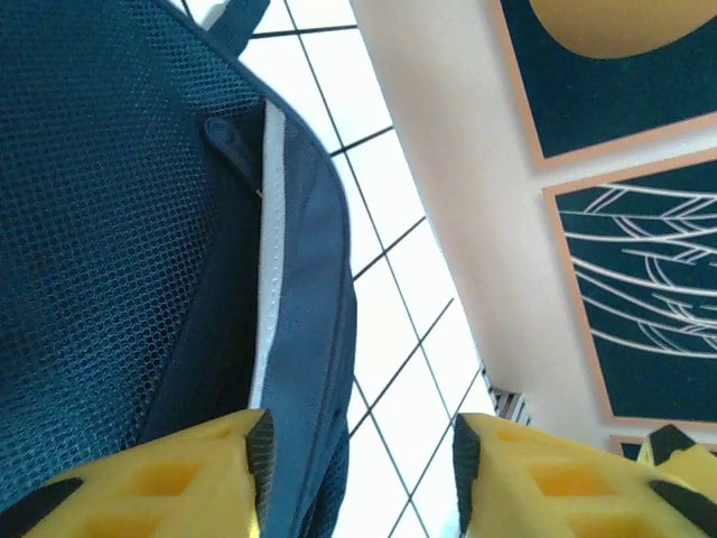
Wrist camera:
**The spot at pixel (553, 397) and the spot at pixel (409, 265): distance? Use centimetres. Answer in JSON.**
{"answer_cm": 32.5}

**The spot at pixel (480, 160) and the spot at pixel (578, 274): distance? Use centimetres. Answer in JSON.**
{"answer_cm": 17.4}

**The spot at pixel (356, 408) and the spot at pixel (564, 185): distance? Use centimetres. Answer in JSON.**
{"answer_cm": 32.4}

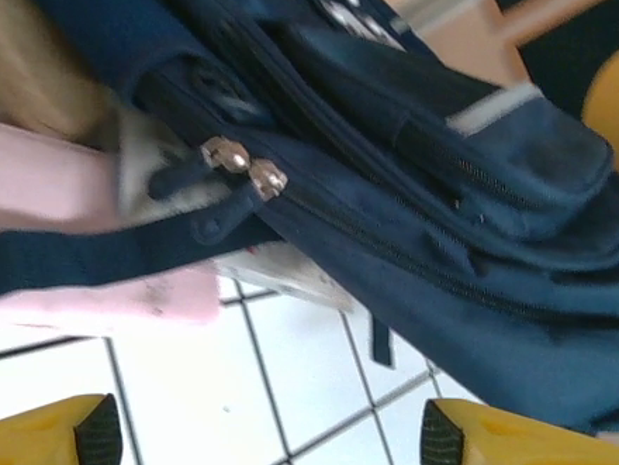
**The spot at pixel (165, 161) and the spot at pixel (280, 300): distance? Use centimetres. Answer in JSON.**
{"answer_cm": 14.4}

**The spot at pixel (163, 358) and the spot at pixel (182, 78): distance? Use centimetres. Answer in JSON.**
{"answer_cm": 14.9}

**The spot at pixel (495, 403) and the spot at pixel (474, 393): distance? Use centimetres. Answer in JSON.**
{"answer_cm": 0.9}

